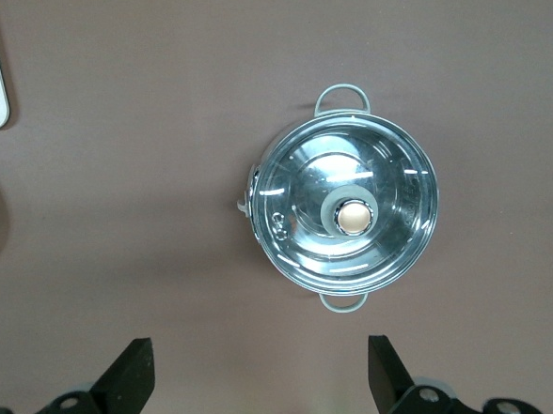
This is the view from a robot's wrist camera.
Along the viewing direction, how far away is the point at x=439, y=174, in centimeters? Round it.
59 cm
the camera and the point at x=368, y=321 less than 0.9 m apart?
yes
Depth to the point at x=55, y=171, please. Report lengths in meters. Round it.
0.59 m
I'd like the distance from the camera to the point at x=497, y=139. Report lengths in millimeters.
579 mm
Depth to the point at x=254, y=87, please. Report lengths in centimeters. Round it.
57 cm
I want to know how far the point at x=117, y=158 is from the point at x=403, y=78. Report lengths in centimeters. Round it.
47 cm
